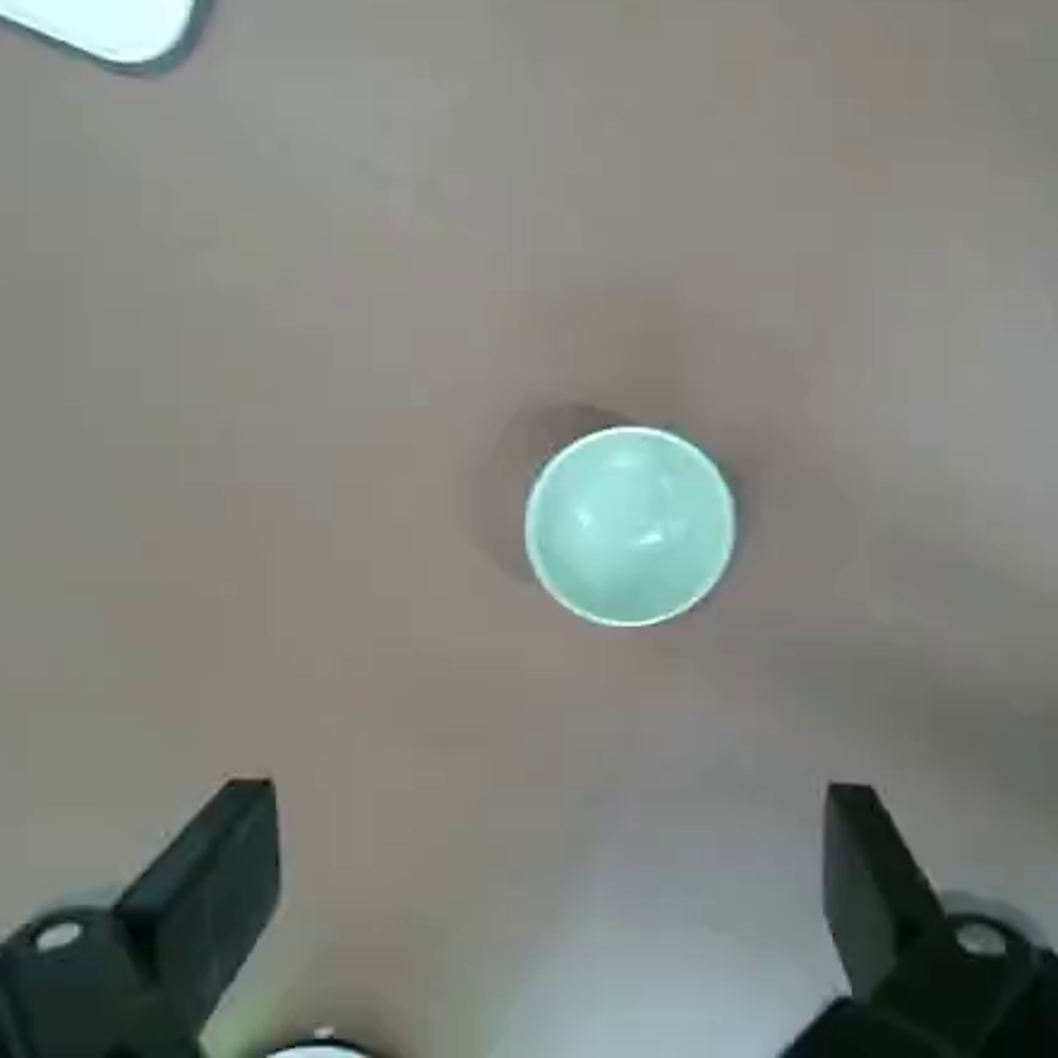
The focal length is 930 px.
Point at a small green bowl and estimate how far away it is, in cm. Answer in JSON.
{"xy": [629, 529], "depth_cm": 58.7}
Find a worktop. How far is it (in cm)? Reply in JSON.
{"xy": [313, 267], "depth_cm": 55.5}
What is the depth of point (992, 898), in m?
0.671
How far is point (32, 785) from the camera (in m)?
0.620
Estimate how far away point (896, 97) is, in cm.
54.7
